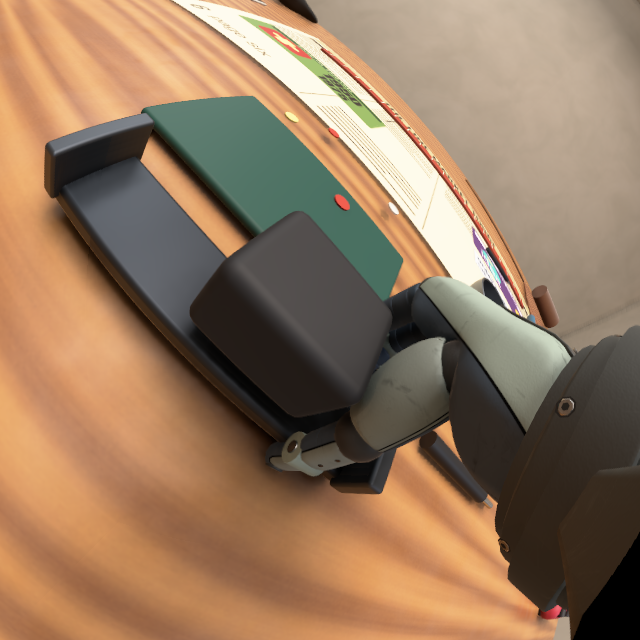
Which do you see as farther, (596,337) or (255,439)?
(596,337)

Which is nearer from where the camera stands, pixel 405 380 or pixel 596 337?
pixel 405 380

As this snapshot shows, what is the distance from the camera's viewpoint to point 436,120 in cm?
189.2

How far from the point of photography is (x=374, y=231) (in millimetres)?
253

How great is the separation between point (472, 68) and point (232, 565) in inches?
107.36

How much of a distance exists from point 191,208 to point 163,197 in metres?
0.036

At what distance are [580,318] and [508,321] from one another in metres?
3.406

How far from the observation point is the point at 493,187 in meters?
2.022

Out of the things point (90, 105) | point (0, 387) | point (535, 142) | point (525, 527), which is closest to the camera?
point (525, 527)

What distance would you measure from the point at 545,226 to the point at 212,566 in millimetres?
2894

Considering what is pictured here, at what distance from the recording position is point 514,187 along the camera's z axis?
1.934 metres

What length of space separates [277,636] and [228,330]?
14.8cm

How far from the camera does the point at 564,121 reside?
1.388 meters

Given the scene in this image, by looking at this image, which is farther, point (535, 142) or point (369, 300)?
point (535, 142)

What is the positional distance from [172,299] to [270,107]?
263mm

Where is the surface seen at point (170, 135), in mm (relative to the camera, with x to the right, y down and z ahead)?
(-91, -113, 142)

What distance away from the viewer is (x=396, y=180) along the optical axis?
387 millimetres

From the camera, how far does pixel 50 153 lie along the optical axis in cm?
6.4

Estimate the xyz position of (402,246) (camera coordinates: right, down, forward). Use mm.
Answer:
(90, -80, 312)

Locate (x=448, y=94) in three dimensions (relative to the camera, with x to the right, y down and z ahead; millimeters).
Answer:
(1000, -1755, 1712)

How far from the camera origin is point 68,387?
8.2 centimetres

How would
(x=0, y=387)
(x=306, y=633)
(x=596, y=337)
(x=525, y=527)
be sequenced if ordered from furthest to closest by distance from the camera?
(x=596, y=337) > (x=306, y=633) > (x=0, y=387) > (x=525, y=527)

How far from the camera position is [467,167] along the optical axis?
202.5 cm
